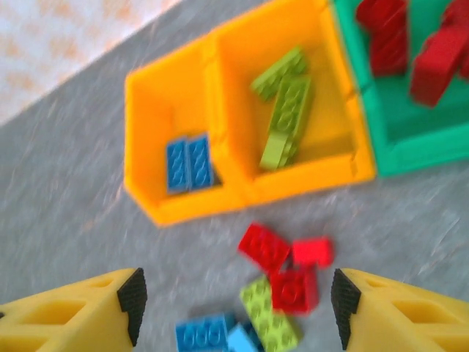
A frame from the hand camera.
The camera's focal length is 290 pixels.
(1) Distance of the red two-by-two studded plastic brick at (261, 245) from the gripper fingertips? In cm, please.
Solution: Measured at the fingertips, my distance to the red two-by-two studded plastic brick at (261, 245) is 19.5 centimeters.
(2) If the end effector travels 20 centimeters straight along where it's pointed, does it stop short of the lime brick at (281, 335)? Yes or no?
Solution: no
(3) How far apart sideways are the gripper tips and the lime brick at (281, 335), and in what direction? In cm, please.
Solution: Laterally, the lime brick at (281, 335) lies away from the gripper tips by 3.8 centimeters to the right.
(4) Estimate the vertical offset, in the gripper's own frame, from the end-effector axis to the lime brick at (281, 335). In cm, please.
Solution: The vertical component of the lime brick at (281, 335)'s offset from the gripper axis, in the wrist image, is 16.9 centimeters down.
